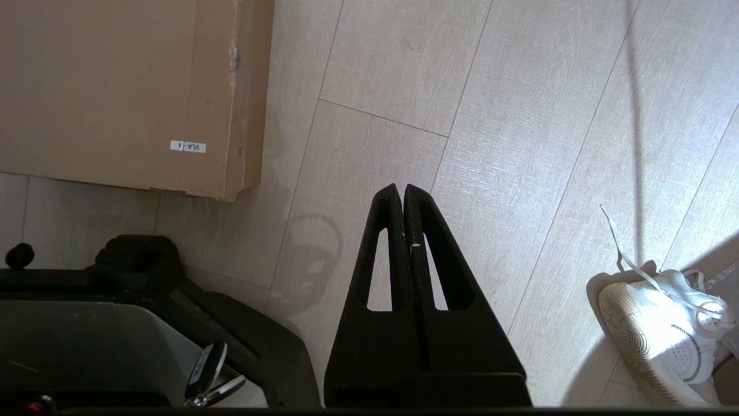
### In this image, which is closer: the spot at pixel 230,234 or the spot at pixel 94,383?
spot at pixel 94,383

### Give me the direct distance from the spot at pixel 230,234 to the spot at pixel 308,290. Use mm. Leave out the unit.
157

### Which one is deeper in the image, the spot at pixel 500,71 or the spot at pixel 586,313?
spot at pixel 586,313

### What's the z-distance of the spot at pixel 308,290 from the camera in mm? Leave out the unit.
613

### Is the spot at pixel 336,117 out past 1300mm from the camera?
no

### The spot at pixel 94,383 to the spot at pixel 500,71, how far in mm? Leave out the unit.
631

